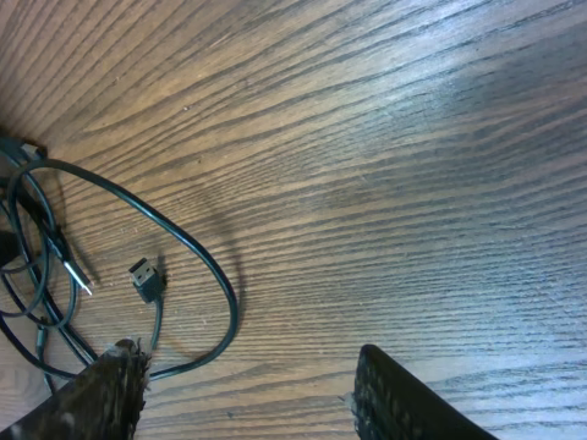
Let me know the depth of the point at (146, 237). Around 9.2 in
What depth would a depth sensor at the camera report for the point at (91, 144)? Around 9.0 in
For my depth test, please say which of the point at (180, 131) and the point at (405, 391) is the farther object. The point at (180, 131)
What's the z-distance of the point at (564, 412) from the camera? Around 6.5 in
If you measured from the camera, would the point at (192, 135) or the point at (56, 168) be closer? The point at (192, 135)
